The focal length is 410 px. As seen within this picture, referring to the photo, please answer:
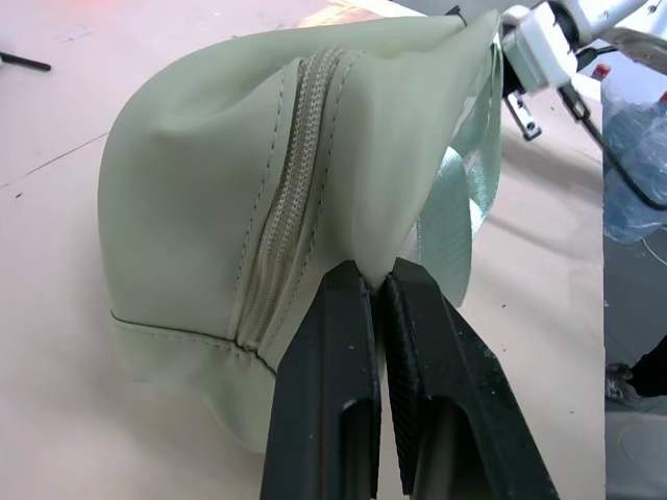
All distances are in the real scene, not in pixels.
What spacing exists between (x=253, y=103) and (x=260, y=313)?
5.4 centimetres

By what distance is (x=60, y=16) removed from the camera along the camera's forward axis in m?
0.391

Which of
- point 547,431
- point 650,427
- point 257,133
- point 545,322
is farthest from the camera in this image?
point 650,427

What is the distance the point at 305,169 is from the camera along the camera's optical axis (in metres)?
0.094

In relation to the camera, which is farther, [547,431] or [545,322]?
[545,322]

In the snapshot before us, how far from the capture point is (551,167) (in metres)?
0.413

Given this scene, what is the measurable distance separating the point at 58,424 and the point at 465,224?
17.9 cm

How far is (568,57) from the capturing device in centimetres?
28.3

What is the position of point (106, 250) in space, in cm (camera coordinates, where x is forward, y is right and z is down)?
(11.3, -6.4, 0.0)

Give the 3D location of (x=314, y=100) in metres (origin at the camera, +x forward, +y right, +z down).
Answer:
(0.090, -0.005, -0.033)

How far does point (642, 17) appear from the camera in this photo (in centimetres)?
30.1

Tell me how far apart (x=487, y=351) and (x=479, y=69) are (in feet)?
0.242

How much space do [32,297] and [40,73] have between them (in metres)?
0.226

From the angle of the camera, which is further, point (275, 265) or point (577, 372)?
point (577, 372)

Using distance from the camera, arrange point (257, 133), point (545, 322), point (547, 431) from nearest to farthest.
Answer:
point (257, 133) → point (547, 431) → point (545, 322)

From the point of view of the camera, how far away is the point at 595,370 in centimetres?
25.0

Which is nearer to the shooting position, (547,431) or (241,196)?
(241,196)

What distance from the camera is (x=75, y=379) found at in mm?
179

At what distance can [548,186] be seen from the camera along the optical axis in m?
0.387

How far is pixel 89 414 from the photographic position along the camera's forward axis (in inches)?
6.73

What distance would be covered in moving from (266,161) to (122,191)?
4.2cm

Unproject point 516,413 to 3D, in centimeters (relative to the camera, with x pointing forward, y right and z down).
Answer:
(5.9, 2.6, 2.4)
